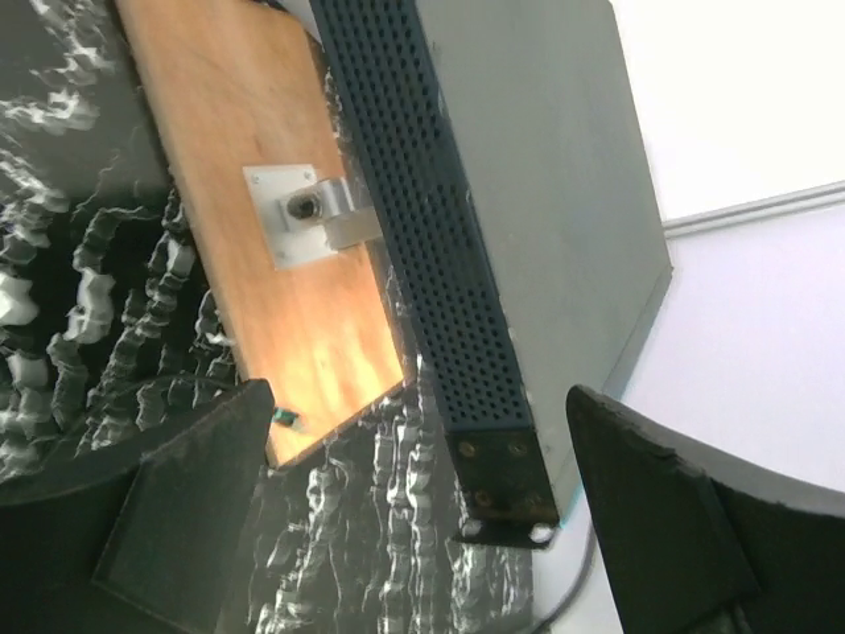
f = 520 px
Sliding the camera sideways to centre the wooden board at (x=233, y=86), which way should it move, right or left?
Left.
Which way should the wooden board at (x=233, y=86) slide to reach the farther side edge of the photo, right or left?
Right.
